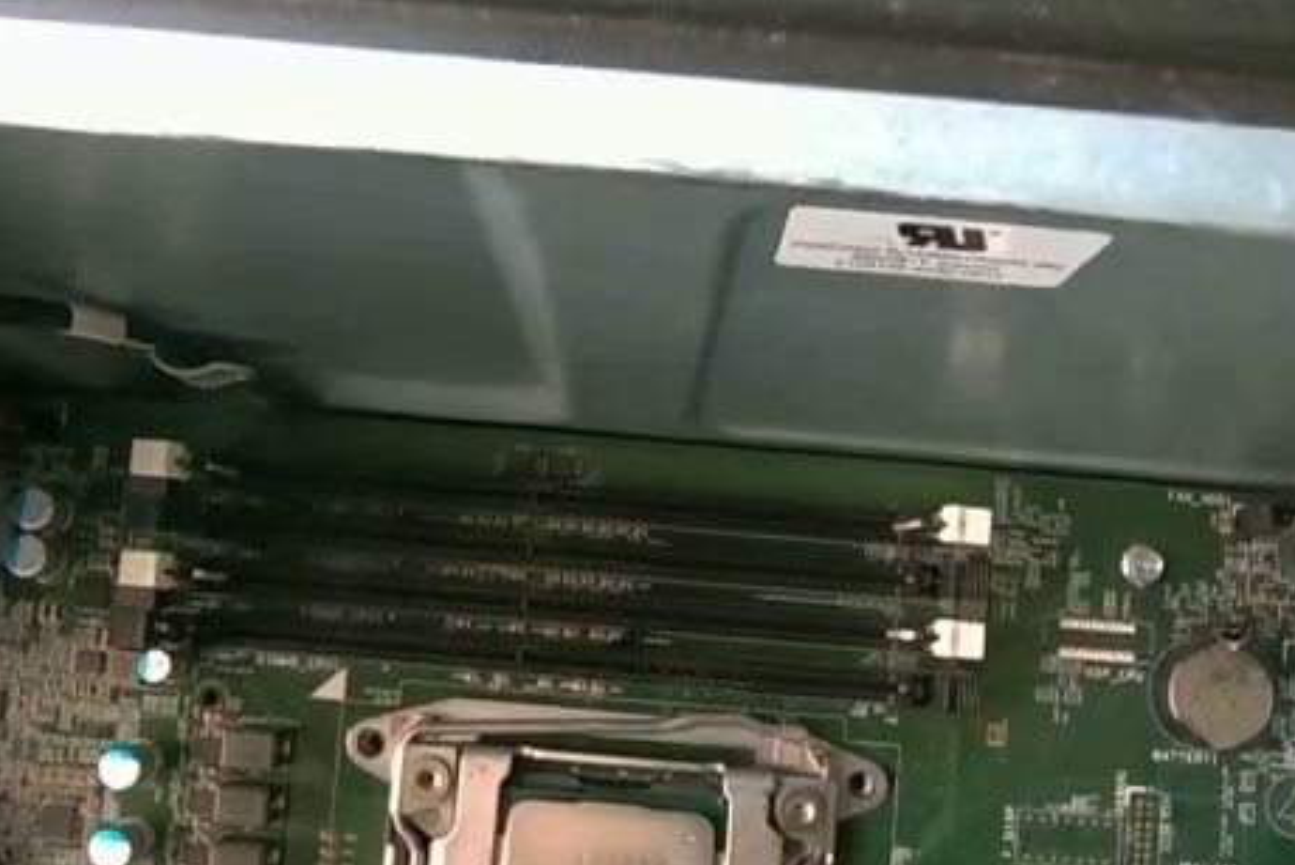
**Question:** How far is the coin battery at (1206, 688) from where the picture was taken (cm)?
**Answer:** About 21.0 centimetres.

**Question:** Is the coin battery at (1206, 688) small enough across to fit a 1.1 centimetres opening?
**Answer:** No.

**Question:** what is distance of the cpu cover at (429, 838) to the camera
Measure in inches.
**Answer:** Around 8.3 inches.

